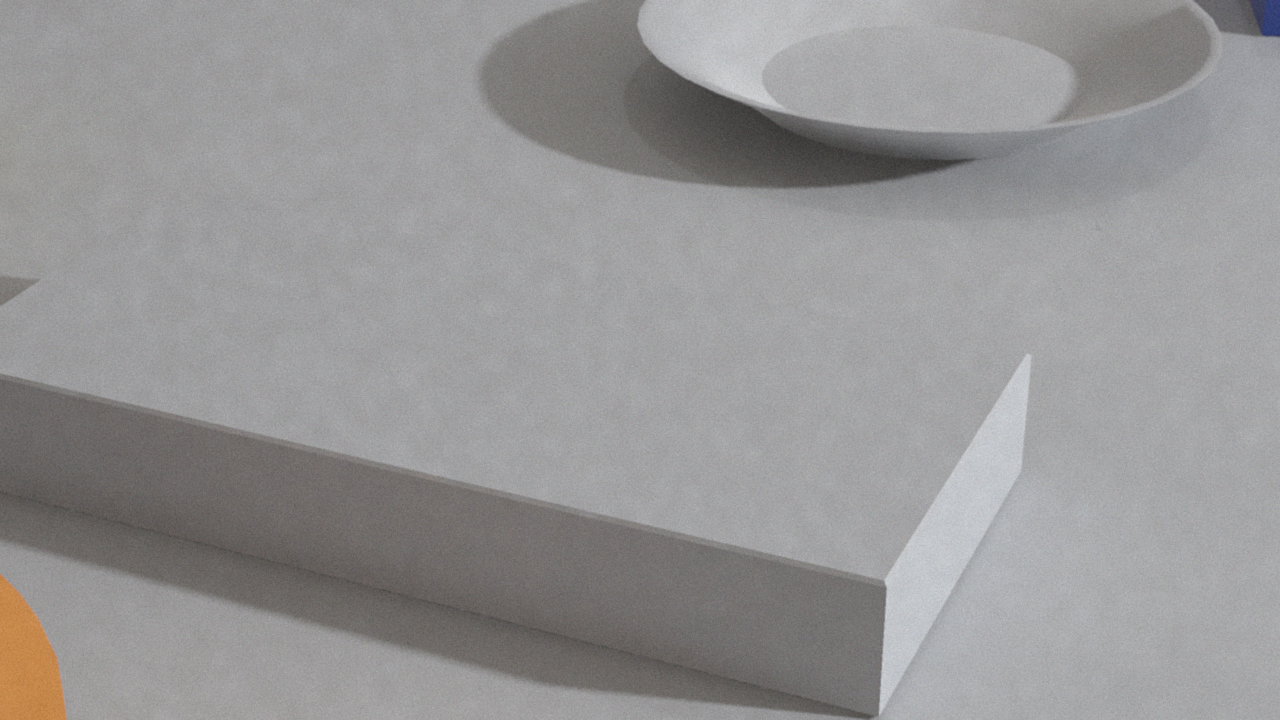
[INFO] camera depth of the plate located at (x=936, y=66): 27.4 in
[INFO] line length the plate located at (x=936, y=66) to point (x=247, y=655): 13.4 in
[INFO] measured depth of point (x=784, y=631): 16.4 in
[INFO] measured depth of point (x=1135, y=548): 18.4 in
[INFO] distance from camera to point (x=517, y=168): 25.1 in
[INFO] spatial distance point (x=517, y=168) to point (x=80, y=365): 7.5 in
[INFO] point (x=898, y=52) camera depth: 27.8 in
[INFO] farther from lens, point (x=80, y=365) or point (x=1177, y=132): Point (x=1177, y=132)
